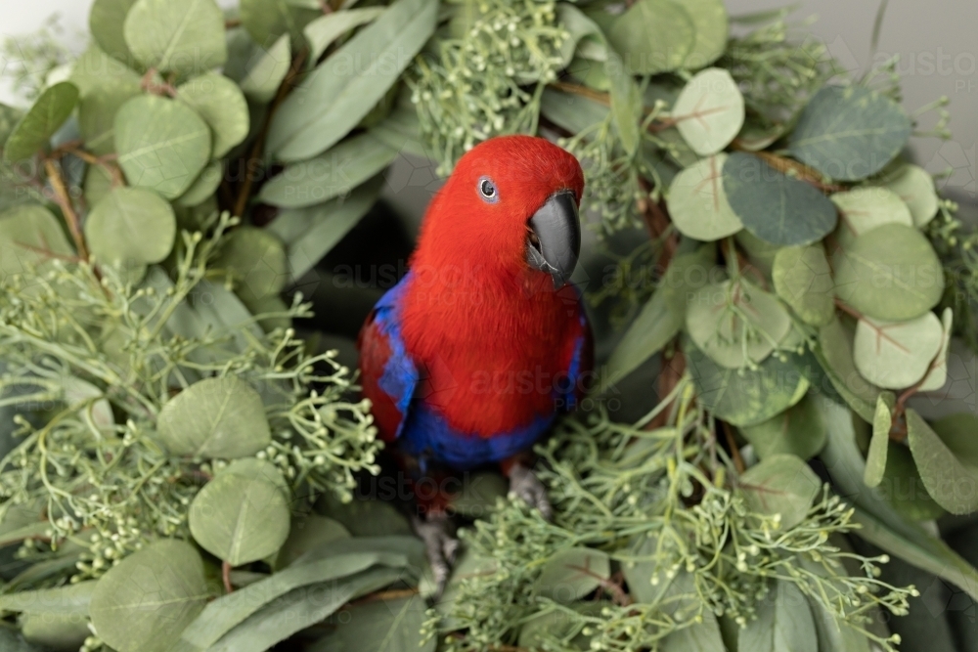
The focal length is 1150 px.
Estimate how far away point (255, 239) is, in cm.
61.2
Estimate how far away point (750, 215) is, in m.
0.551
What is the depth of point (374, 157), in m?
0.619
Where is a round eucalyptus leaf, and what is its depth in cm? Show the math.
Pixel: (850, 132)
Opposite edges: (789, 141), (911, 123)
Size in pixels = sqrt((911 - 789)^2 + (141 - 123)^2) = 123 px
True size ≈ 6.1 cm
Depth = focal length * true size / size in pixels = 1150 * 6.1 / 123 = 57.0 cm
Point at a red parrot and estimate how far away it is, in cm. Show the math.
Pixel: (484, 324)
Opposite edges: (437, 578), (527, 136)
Size in pixels = sqrt((527 - 437)^2 + (578 - 136)^2) = 451 px
True size ≈ 22.5 cm
Depth = focal length * true size / size in pixels = 1150 * 22.5 / 451 = 57.4 cm
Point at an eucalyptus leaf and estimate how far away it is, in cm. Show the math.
Pixel: (329, 173)
Opposite edges: (262, 200), (391, 149)
Size in pixels = sqrt((391 - 262)^2 + (200 - 149)^2) = 139 px
True size ≈ 7.4 cm
Depth = focal length * true size / size in pixels = 1150 * 7.4 / 139 = 61.2 cm
